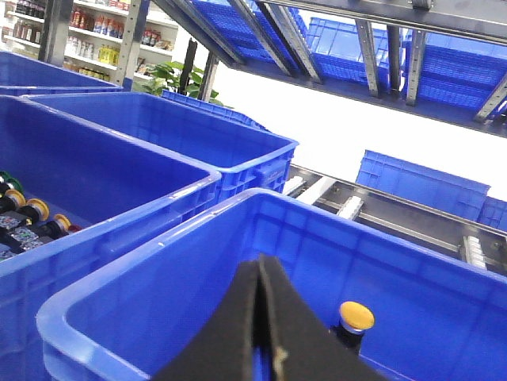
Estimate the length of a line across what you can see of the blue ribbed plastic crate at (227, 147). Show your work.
Real size ≈ 47.2 cm
Edges: (34, 97), (285, 179)
Size in pixels = √((285 − 34)² + (179 − 97)²) = 264 px
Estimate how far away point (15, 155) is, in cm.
64.1
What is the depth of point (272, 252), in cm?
50.1
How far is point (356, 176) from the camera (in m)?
1.48
